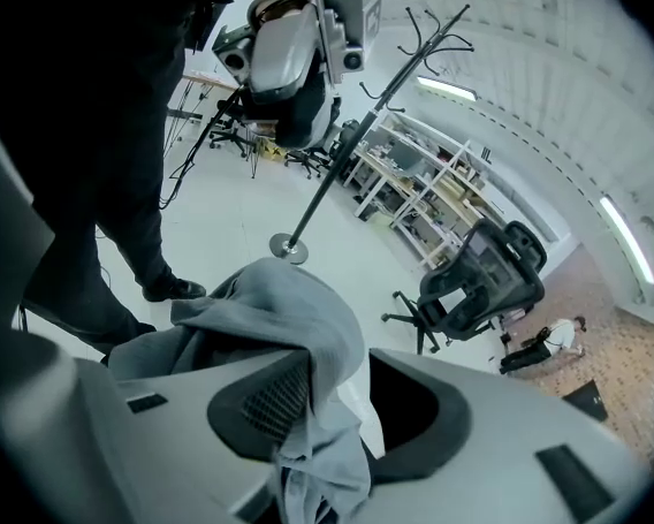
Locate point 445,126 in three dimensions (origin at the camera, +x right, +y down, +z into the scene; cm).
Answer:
(265.5, -314.9, 287.9)

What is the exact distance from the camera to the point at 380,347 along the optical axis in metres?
1.054

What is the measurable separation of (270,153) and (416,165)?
2077mm

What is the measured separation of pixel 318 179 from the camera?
2633mm

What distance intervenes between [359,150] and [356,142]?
6.170ft

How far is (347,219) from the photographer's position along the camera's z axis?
215.7cm

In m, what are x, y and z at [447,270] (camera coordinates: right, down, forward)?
(0.772, 0.051, 0.974)

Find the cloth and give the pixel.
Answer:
(296, 319)

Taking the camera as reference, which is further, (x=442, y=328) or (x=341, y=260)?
(x=341, y=260)

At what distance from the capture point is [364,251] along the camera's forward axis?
183.5 cm

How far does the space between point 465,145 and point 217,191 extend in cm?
326.7

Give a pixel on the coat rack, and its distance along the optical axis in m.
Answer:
(348,144), 0.783 m

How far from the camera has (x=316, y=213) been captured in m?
1.829

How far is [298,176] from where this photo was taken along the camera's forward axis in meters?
2.289

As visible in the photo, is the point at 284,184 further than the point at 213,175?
Yes

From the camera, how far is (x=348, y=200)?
8.829 ft

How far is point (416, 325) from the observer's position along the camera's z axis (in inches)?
48.52

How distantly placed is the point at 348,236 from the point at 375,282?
60.4 cm
